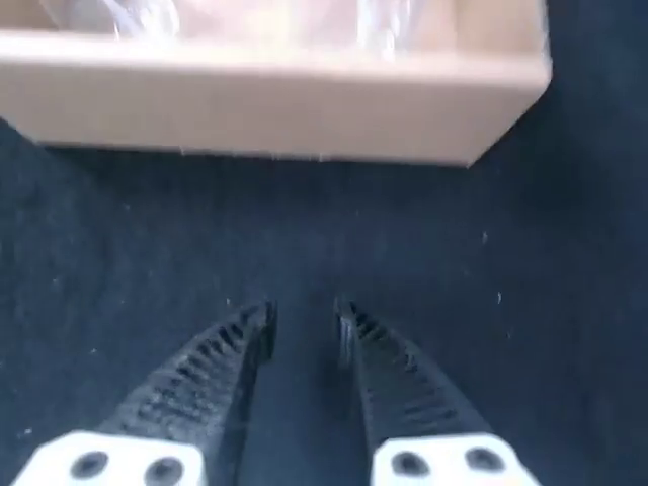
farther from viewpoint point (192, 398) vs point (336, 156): Point (336, 156)
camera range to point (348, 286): 152 mm
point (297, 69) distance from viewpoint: 113 mm
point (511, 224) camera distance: 157 mm
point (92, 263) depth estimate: 150 mm
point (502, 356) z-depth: 148 mm
